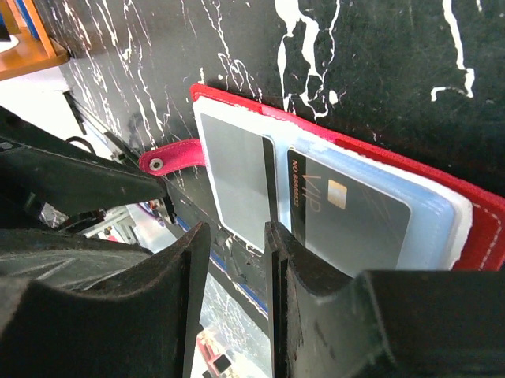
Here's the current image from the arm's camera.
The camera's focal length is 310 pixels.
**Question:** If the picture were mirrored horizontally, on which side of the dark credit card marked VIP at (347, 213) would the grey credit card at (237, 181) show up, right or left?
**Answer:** Right.

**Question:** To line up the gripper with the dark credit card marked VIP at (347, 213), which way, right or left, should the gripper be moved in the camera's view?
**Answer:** Right.

